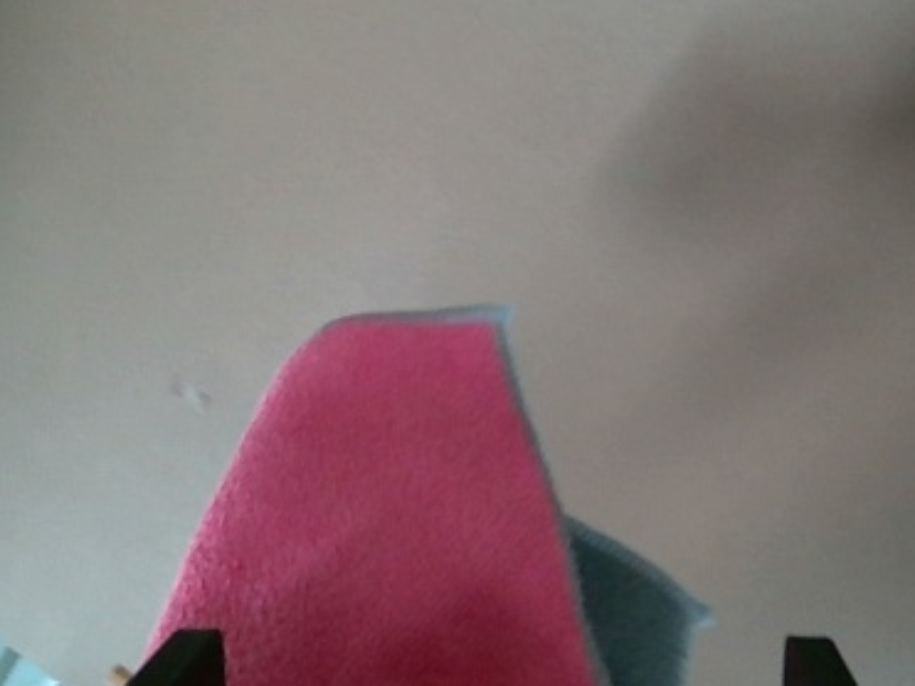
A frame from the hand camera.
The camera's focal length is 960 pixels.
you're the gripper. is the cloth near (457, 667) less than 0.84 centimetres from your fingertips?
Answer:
no
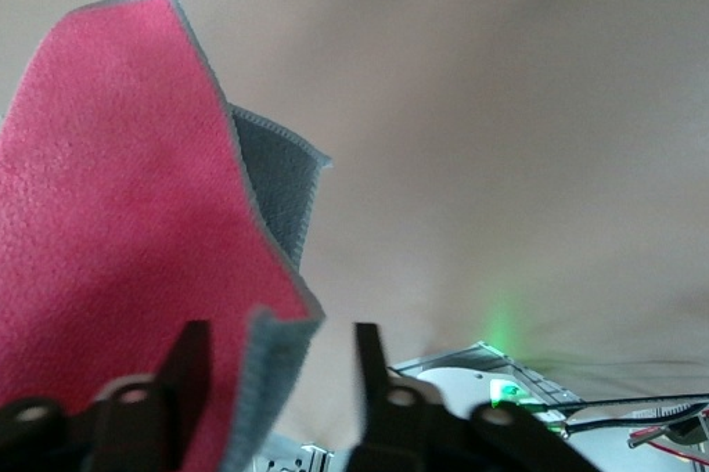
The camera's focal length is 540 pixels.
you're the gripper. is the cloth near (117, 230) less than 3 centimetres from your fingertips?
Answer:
no
